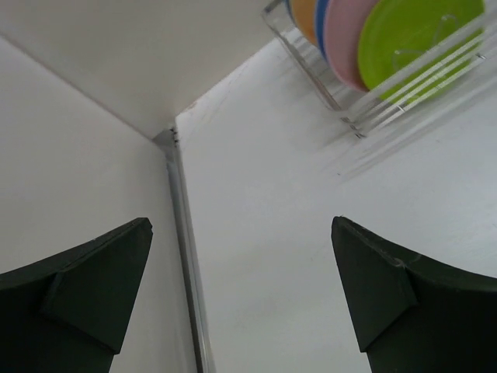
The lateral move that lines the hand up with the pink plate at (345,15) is 0.119 meters to the right.
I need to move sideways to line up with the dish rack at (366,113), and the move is 0.183 meters to the right.
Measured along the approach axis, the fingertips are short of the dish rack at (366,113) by 0.299 meters.
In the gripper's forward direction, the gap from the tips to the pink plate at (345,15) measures 0.300 meters.
